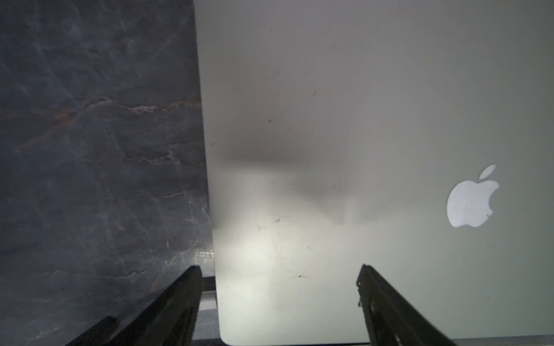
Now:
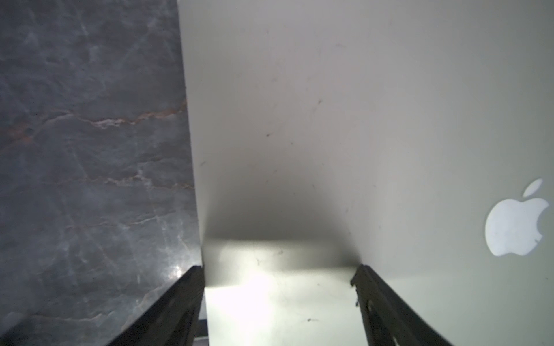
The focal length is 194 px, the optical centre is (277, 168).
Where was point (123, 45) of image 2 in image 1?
[157, 40]
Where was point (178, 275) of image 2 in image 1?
[201, 241]
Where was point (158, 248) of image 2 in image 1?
[185, 218]
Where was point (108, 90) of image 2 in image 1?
[143, 80]
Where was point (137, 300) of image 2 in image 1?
[165, 262]
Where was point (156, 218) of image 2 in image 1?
[183, 192]
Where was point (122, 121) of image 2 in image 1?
[155, 108]
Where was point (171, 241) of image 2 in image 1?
[196, 212]
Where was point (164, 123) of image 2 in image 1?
[192, 111]
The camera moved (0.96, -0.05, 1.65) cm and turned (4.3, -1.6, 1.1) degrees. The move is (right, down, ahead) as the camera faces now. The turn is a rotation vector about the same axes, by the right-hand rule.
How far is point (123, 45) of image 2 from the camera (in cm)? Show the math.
Same point in image 1: (157, 40)
Lens distortion: small, but non-square pixels can throw off triangulation
Depth ≈ 8.3 cm
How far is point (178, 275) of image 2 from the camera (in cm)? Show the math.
Same point in image 1: (201, 241)
Lens distortion: small, but non-square pixels can throw off triangulation
Depth ≈ 10.5 cm
